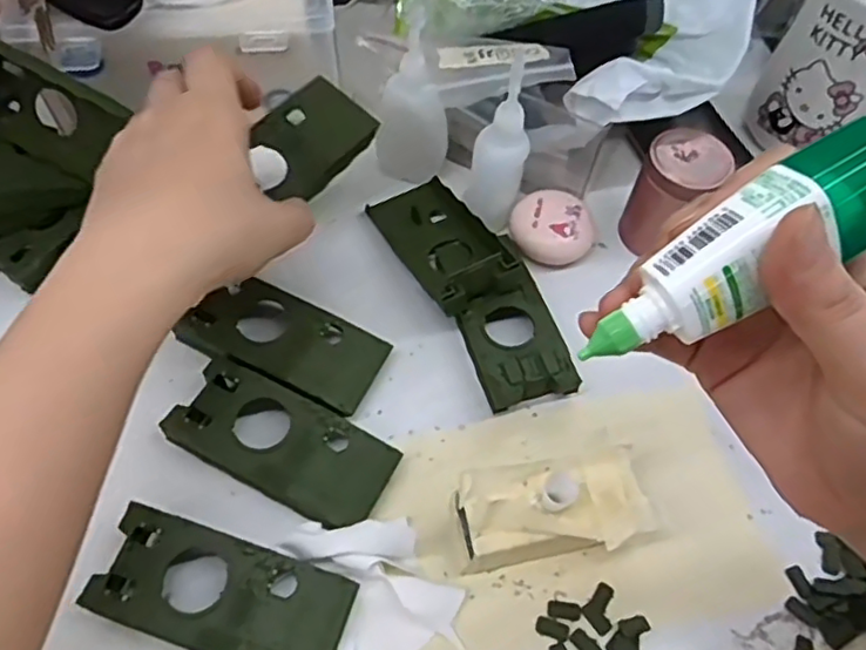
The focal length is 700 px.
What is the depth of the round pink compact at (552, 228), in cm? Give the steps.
Edges: (508, 229), (595, 229)
Physical span: about 5.0 cm
Span in pixels = 595 - 508 = 87 px
Depth = focal length * physical span / span in pixels = 700 * 5.0 / 87 = 40.2 cm
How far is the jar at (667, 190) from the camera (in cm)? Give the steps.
Edges: (620, 239), (725, 144)
Physical span: about 8.0 cm
Span in pixels = sqrt((725 - 620)^2 + (239 - 144)^2) = 142 px
Depth = focal length * physical span / span in pixels = 700 * 8.0 / 142 = 39.4 cm
